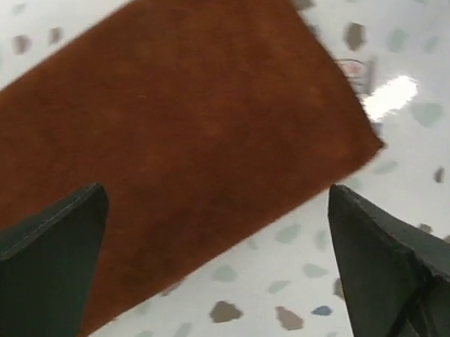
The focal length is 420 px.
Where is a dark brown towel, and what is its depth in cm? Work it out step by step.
Location: (200, 103)
Endpoints: (43, 63), (181, 277)
Size in the image = sqrt((181 - 43)^2 + (277 - 63)^2) = 255 px
Physical size ≈ 14.9 cm
Depth = focal length * physical size / size in the image = 420 * 14.9 / 255 = 24.5 cm
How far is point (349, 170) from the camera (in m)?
0.248
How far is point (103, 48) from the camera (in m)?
0.239
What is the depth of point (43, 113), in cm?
24.3
